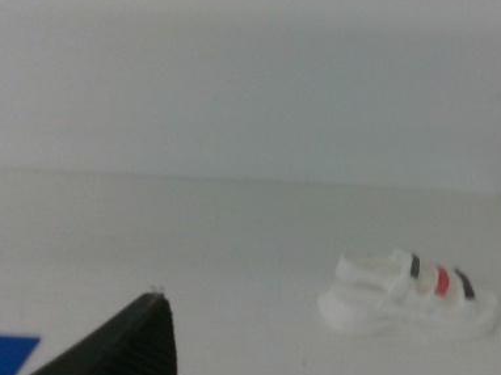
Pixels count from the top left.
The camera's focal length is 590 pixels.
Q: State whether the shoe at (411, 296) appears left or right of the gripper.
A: Right.
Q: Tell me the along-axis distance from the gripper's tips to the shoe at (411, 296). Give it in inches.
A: Approximately 10 in.
